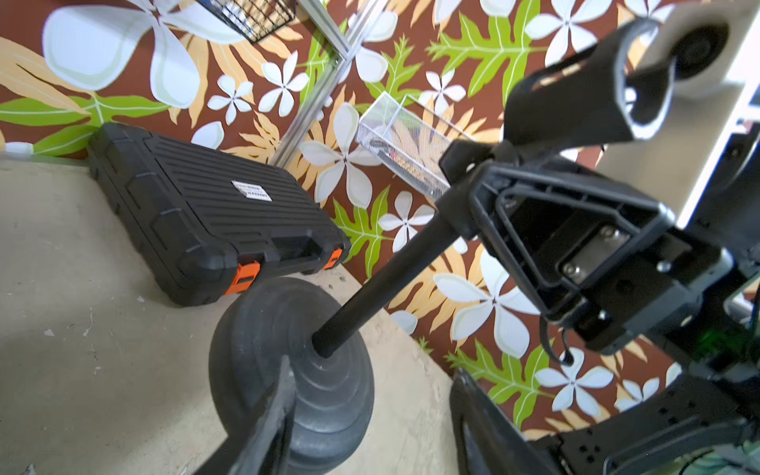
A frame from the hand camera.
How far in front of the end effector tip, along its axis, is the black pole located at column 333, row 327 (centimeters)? 5.3 cm
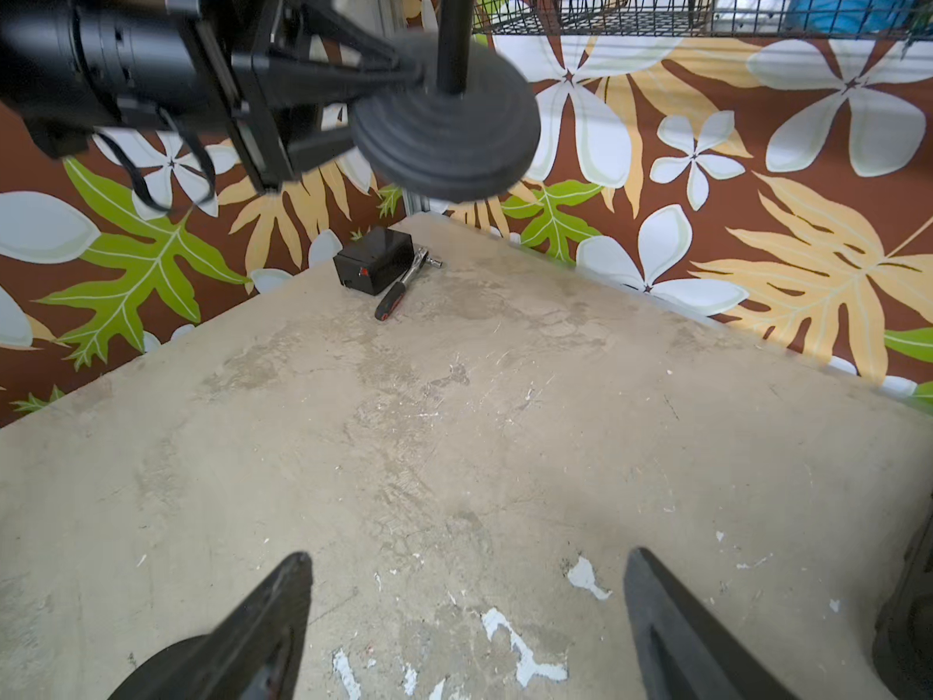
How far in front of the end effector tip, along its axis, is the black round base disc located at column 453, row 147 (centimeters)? 16.4 cm
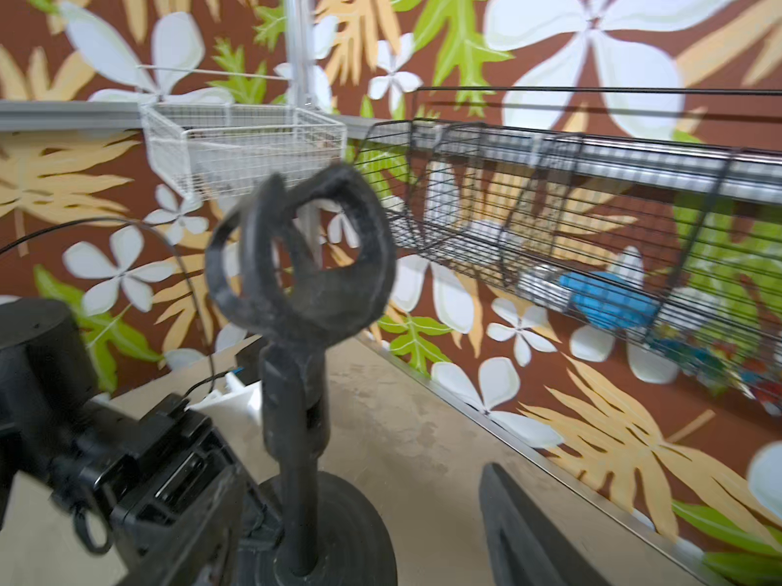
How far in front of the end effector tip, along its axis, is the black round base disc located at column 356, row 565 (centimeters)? 4.2 cm
